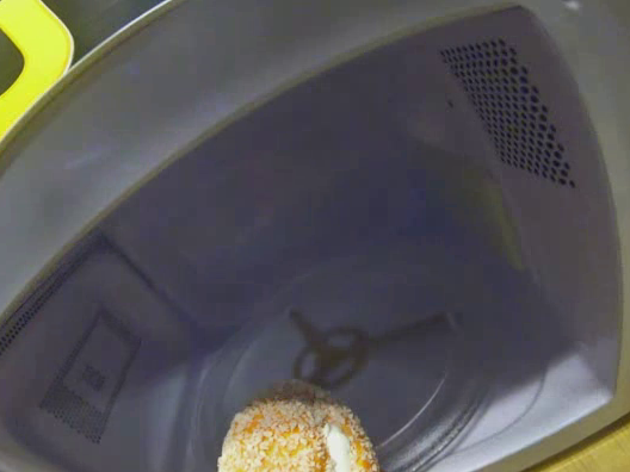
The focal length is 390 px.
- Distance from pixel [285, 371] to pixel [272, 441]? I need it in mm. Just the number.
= 144
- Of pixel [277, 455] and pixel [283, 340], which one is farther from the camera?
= pixel [283, 340]
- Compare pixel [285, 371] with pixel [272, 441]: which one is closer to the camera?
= pixel [272, 441]
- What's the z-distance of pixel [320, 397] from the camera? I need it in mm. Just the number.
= 119
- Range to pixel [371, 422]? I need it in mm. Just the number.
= 174
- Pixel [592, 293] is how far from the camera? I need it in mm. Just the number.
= 121
